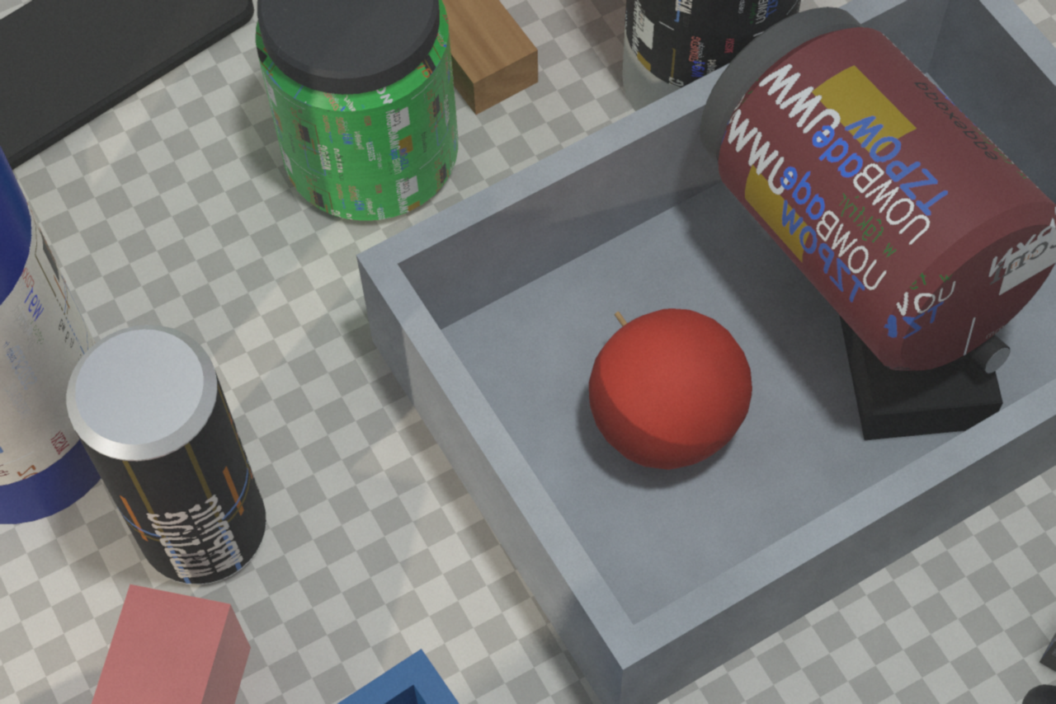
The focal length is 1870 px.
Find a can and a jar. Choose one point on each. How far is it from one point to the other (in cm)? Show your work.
Can: at (168, 452), depth ≈ 64.9 cm
Jar: at (879, 188), depth ≈ 69.6 cm
Offset across the image ≈ 27.2 cm
Depth offset = 69.6 - 64.9 = 4.7 cm
Distance = √(offset across the image² + depth offset²) = √(27.2² + 4.7²) = 27.6 cm
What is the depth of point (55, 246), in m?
0.84
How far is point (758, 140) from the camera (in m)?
0.73
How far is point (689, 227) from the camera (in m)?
0.83
